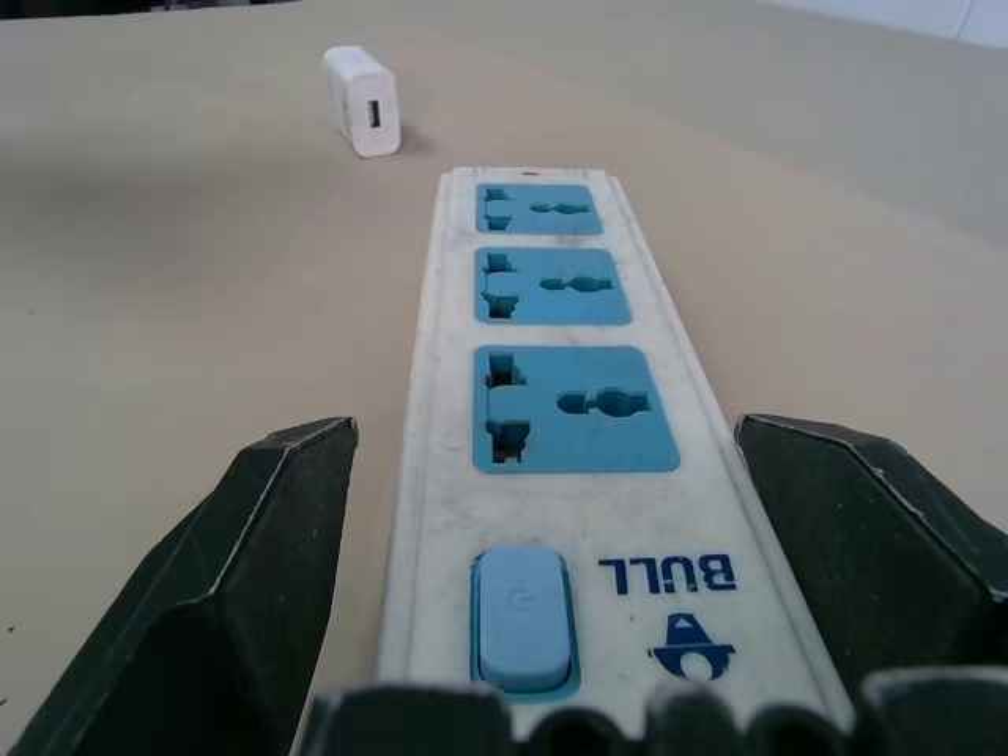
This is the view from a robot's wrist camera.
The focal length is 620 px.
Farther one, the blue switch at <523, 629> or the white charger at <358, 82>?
The white charger, it's more distant.
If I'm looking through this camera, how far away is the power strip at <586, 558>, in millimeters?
81 mm.
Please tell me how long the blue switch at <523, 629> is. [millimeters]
Best guess, 17 mm.
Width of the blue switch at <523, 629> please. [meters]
About 0.01 m across.
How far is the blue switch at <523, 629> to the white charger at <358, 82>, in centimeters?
Straight line: 25 cm.
